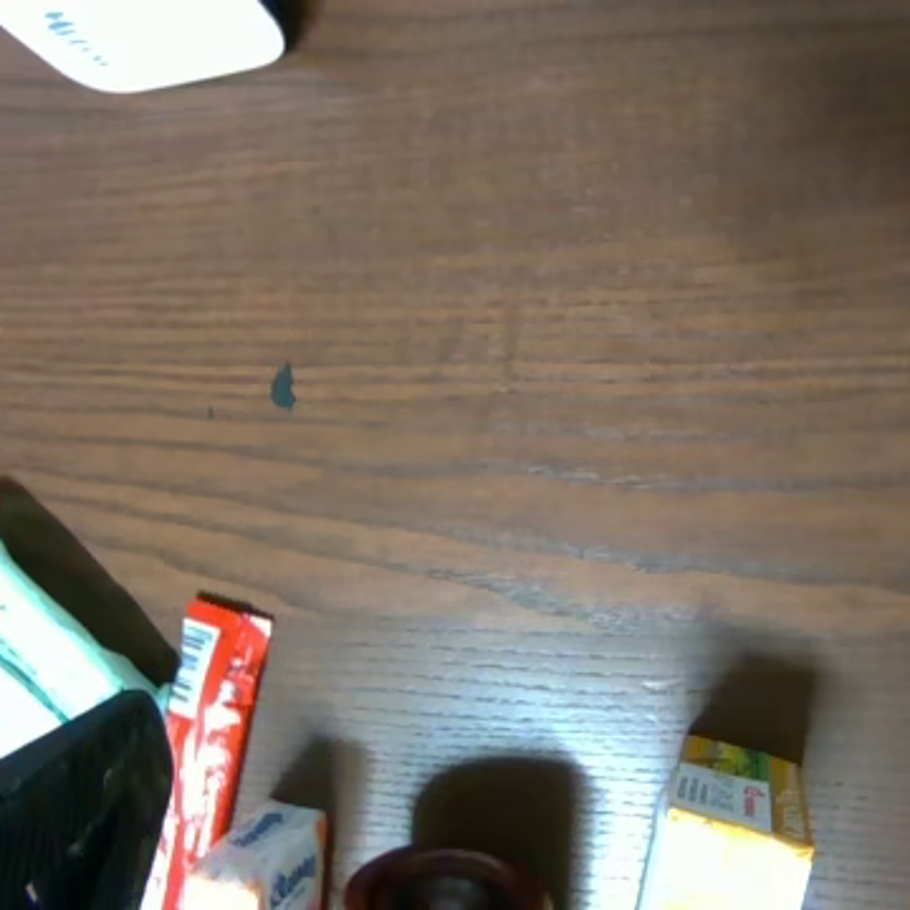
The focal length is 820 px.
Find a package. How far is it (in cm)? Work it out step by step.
Location: (734, 848)
Edges: (655, 819), (811, 851)
Apparent size = sqrt((811 - 655)^2 + (851 - 819)^2) = 159 px
Real size: about 4.0 cm
Distance = focal length * real size / apparent size = 820 * 4.0 / 159 = 20.6 cm
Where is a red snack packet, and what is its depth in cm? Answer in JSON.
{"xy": [223, 633], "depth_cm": 29.9}
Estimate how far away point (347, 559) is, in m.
0.291
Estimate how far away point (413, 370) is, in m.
0.286
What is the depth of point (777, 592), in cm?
25.9
